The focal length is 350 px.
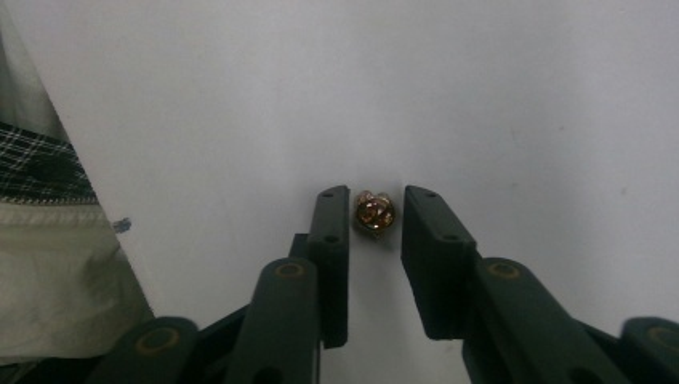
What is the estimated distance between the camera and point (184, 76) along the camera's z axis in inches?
4.14

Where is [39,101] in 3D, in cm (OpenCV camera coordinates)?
(-12.9, -3.9, 14.8)

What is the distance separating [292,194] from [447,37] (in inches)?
2.66

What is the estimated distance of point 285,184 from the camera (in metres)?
0.112

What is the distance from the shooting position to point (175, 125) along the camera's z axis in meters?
0.108

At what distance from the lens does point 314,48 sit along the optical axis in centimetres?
10.4

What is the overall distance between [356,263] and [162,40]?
0.302ft

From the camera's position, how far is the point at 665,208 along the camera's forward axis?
115 mm

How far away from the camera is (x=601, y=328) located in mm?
123

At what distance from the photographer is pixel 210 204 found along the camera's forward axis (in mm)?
113

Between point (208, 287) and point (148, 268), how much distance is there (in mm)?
21

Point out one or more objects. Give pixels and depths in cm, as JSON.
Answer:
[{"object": "small gold ornament", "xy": [373, 213], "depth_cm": 10.7}]

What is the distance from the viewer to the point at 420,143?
0.110m

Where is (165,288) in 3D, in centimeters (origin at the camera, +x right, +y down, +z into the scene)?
(-5.9, 3.3, 11.8)

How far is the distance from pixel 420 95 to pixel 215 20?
0.065 metres
